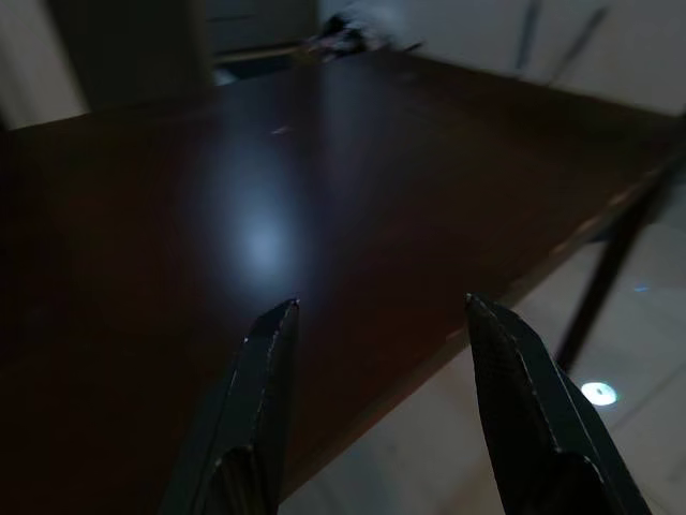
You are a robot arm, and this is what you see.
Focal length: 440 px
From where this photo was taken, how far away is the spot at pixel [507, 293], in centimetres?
About 31.4cm.
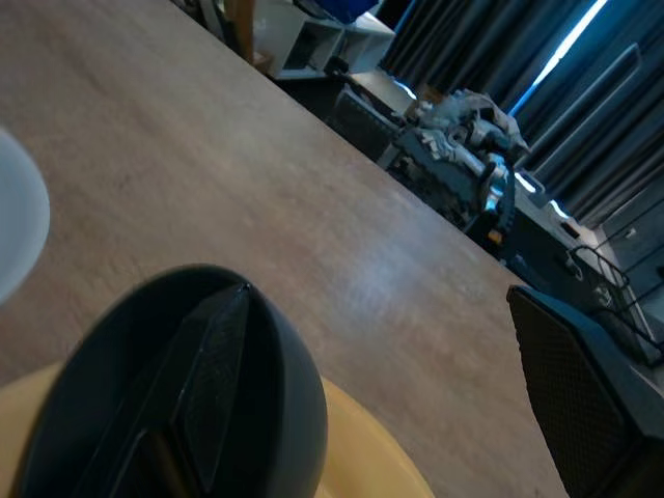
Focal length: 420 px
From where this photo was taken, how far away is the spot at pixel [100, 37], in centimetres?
About 34.0cm.
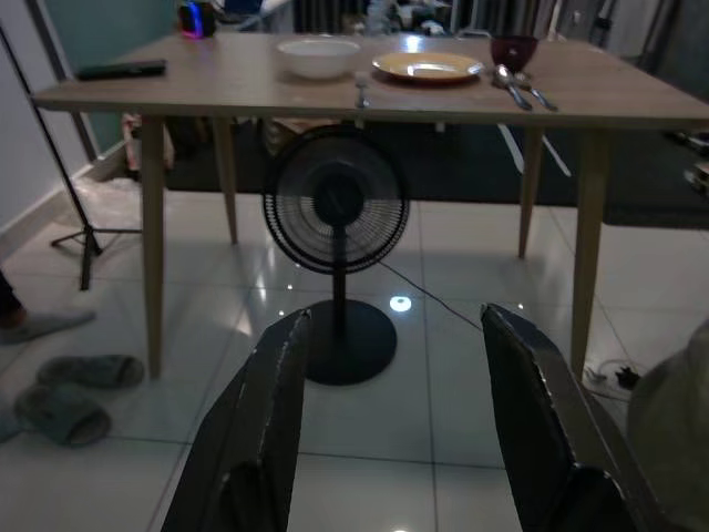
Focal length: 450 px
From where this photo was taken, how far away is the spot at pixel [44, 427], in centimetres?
About 100.1cm.
